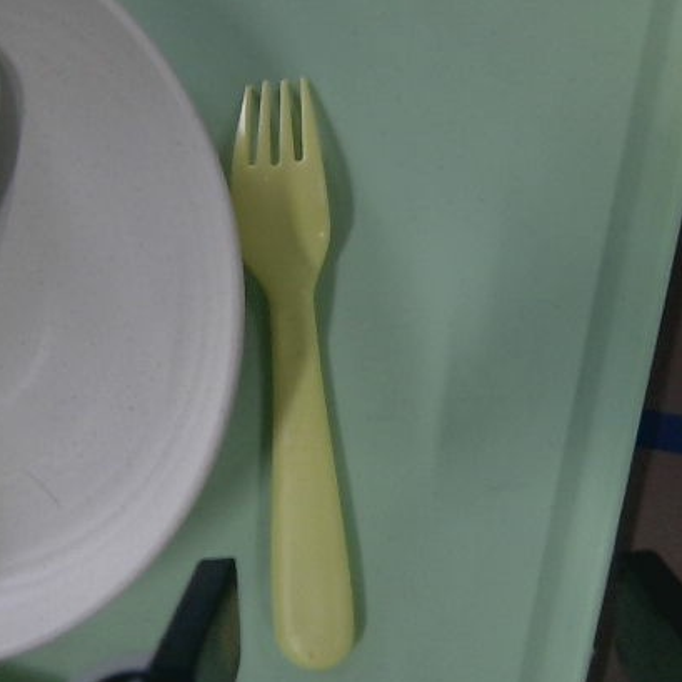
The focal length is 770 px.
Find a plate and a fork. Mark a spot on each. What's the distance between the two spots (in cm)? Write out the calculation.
Plate: at (99, 334), depth ≈ 21.8 cm
Fork: at (280, 192), depth ≈ 20.3 cm
Offset across the image ≈ 6.5 cm
Depth offset = 21.8 − 20.3 = 1.5 cm
Total distance = √(offset across the image² + depth offset²) = √(6.5² + 1.5²) = 6.7 cm
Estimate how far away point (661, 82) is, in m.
0.192
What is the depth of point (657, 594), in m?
0.125
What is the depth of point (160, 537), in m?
0.194
